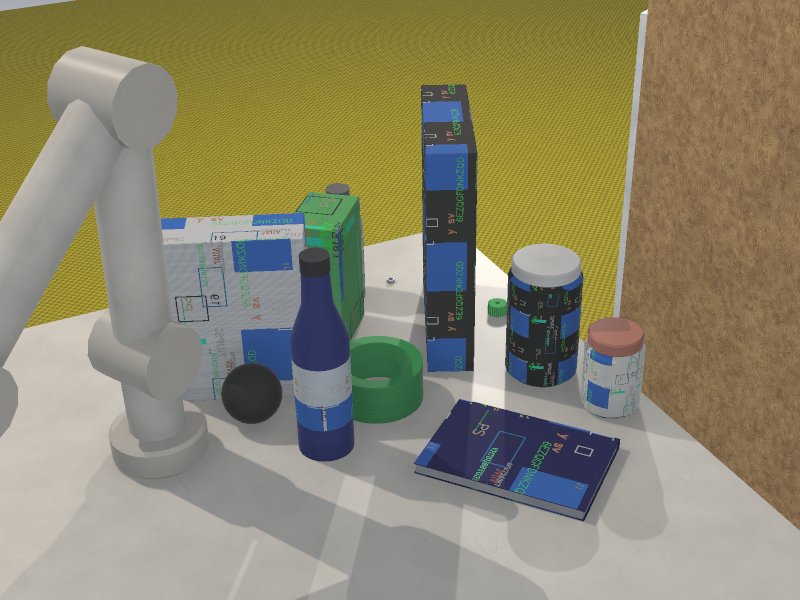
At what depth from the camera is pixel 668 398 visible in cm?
183.5

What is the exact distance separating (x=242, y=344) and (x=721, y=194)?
0.733m

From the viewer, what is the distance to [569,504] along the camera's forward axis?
3.651 feet

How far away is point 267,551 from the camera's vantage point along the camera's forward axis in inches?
42.67

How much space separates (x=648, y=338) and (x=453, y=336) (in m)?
0.636

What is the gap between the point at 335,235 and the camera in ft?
4.227

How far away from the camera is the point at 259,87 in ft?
14.195

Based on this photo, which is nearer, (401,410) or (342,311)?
(401,410)

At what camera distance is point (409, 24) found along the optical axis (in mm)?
4956

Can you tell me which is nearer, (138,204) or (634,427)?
(138,204)

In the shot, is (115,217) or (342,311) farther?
(342,311)

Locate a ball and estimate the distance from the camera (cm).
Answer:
[251, 393], 121.5 cm

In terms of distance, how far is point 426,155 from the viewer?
1193 millimetres

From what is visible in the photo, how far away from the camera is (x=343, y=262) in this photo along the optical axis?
132.4 centimetres

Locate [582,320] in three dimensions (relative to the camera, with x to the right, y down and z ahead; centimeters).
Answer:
(45.8, 5.1, 286.0)

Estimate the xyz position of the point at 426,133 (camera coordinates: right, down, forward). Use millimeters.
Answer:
(29, -181, 1240)

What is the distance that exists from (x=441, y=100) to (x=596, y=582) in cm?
58.0

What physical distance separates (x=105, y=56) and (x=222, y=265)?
0.279 meters

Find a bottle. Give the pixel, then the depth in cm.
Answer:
(321, 365), 113.5 cm
